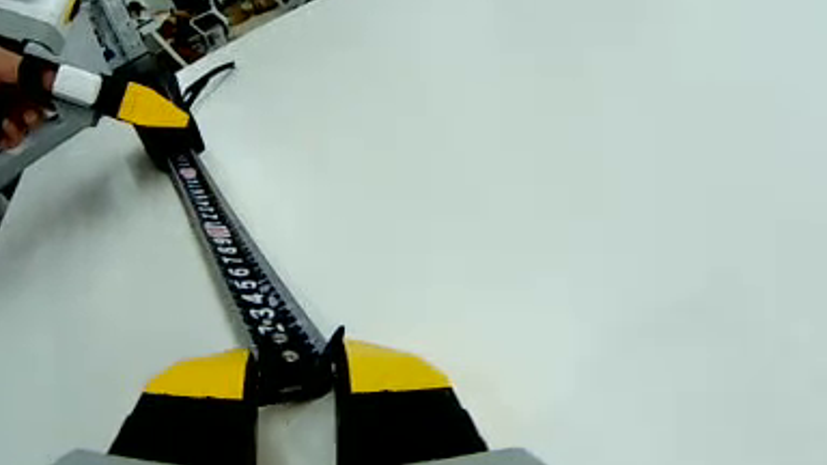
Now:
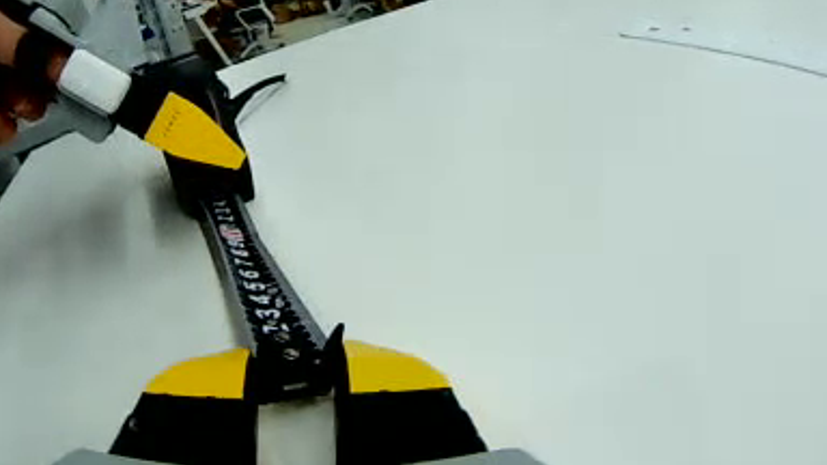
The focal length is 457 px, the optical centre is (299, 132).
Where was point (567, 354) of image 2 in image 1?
[401, 189]
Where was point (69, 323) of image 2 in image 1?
[87, 257]
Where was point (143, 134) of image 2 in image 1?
[117, 113]
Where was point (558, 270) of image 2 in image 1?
[404, 146]
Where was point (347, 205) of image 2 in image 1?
[271, 140]
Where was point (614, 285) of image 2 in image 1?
[441, 147]
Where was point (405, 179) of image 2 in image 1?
[312, 116]
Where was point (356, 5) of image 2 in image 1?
out of view
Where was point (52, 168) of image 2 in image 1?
[49, 176]
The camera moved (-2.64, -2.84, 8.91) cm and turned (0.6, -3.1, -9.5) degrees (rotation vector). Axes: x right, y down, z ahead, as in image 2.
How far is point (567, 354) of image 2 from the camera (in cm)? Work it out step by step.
Same point in image 1: (401, 189)
Lens distortion: too large to triangulate
Estimated depth ≈ 10.3 cm
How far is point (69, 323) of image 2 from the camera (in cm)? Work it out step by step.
Same point in image 1: (87, 257)
Lens distortion: too large to triangulate
Estimated depth ≈ 17.9 cm
